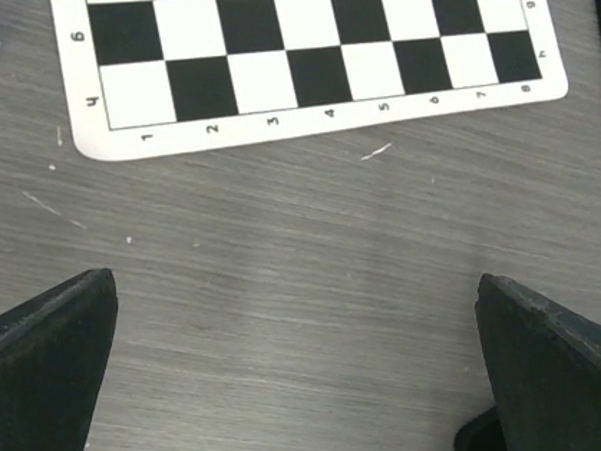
- Report the depth value at pixel [158, 5].
- I'd estimate 360 mm.
- What depth does the camera see pixel [141, 55] at?
- That's 353 mm.
- Let me know the depth of pixel [326, 321].
- I'd estimate 366 mm.
- So which is further, pixel [578, 6] or pixel [217, 76]?
- Pixel [578, 6] sits farther back.
- Estimate the real-world distance between pixel [230, 260] and pixel [217, 76].
- approx 109 mm
